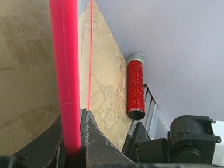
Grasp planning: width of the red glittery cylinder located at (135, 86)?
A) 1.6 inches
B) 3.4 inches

A

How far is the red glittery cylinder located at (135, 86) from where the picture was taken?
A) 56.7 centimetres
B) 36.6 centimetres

A

